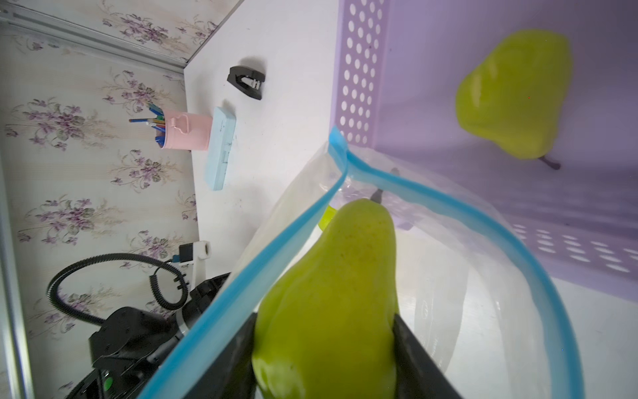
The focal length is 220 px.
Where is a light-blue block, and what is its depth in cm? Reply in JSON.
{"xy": [224, 121], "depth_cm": 52.7}
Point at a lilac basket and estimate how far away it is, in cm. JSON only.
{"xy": [410, 46], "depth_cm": 25.4}
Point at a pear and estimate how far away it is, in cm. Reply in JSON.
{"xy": [510, 96], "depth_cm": 17.6}
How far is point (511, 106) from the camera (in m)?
0.178
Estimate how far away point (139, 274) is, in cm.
69.3
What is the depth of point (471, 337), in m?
0.238
